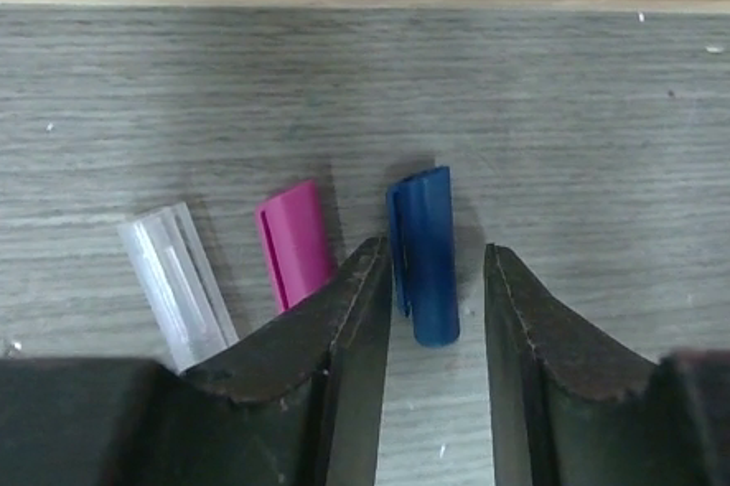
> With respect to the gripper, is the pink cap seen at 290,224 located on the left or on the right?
Confirmed: left.
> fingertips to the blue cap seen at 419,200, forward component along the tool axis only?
0.8 cm or so.
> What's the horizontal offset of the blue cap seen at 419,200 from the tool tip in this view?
Roughly 0.3 cm to the left for the blue cap seen at 419,200.
